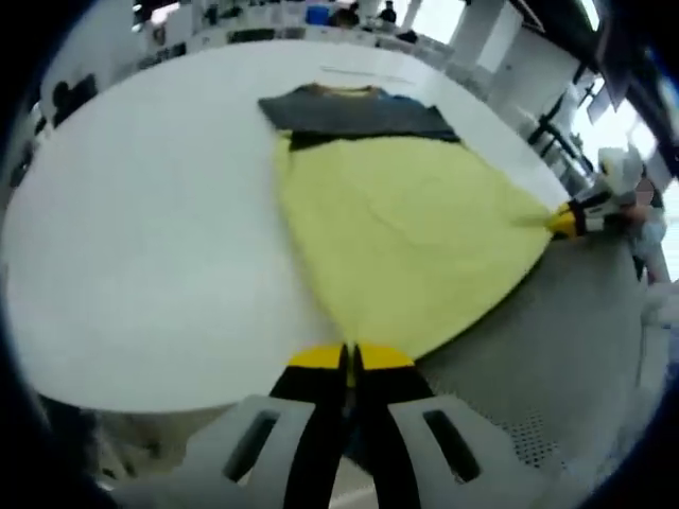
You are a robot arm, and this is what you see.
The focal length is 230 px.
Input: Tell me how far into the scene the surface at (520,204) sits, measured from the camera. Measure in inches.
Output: 10.3
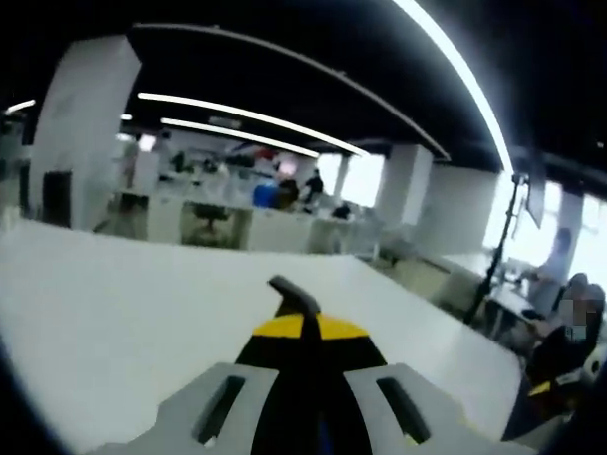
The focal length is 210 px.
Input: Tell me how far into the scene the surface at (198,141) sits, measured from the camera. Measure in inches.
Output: 203.3
